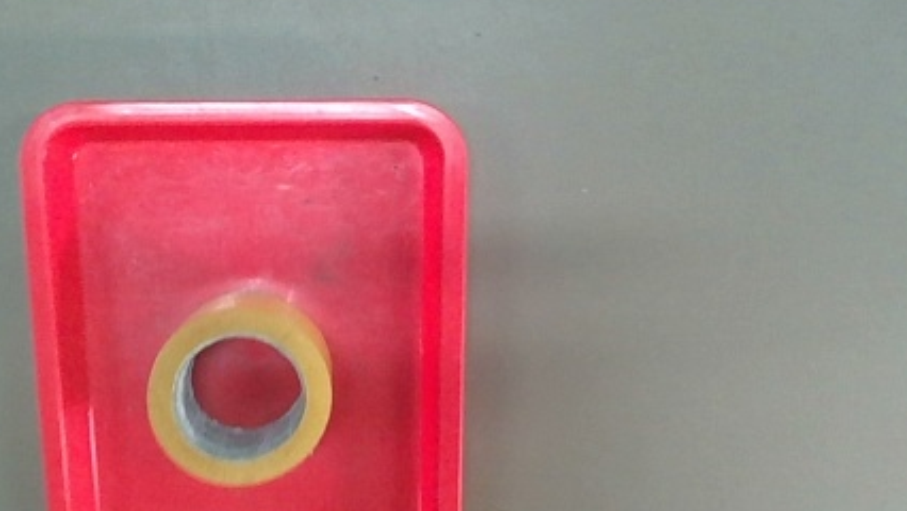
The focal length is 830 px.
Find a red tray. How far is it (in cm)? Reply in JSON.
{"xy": [162, 209], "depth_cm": 51.9}
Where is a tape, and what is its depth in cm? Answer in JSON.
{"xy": [220, 454], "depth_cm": 51.0}
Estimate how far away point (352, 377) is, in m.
0.54
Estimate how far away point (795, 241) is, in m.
0.53
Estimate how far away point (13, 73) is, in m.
0.50
